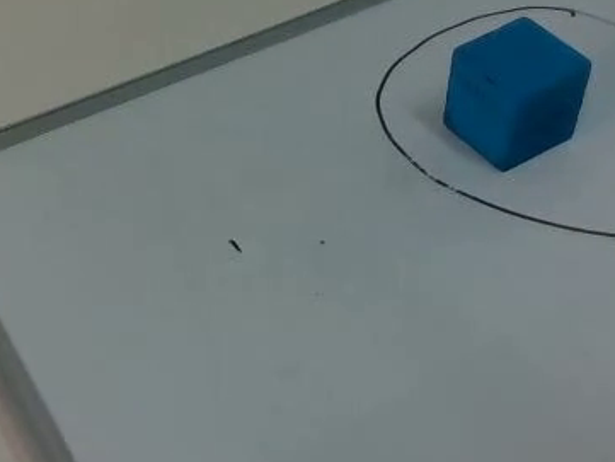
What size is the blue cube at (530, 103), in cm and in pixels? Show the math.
Real size ≈ 7.8 cm
Edges: (460, 46), (571, 137)
Size in the image = √((571 - 460)² + (137 - 46)²) = 144 px
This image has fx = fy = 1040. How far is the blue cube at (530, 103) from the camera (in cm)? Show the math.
Distance = focal length × real size / size in the image = 1040 × 7.8 / 144 = 56.3 cm
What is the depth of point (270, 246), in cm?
52.5
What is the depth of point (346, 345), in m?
0.481
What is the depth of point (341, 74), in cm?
61.3
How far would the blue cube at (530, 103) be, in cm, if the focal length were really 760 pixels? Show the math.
Distance = focal length × real size / size in the image = 760 × 7.8 / 144 = 41.2 cm
